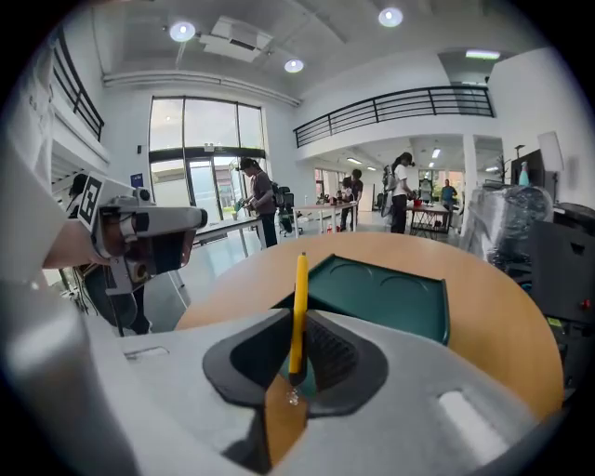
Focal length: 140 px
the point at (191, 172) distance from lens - 10 feet.
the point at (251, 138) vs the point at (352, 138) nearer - The point at (352, 138).
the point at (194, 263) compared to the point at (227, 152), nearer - The point at (194, 263).
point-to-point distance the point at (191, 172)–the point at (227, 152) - 4 feet.
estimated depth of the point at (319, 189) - 19 feet.
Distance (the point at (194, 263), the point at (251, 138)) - 13 feet.
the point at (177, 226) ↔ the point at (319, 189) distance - 21 feet.
